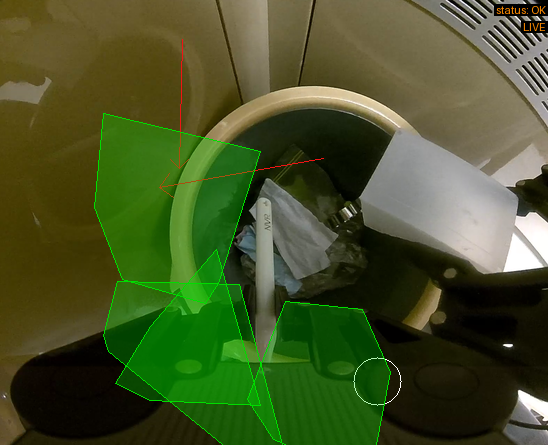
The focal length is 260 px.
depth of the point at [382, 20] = 0.164 m.
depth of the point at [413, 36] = 0.163 m.
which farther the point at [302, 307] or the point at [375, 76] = The point at [375, 76].
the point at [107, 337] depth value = 0.063 m.
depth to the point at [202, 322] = 0.084 m.
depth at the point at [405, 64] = 0.207 m.
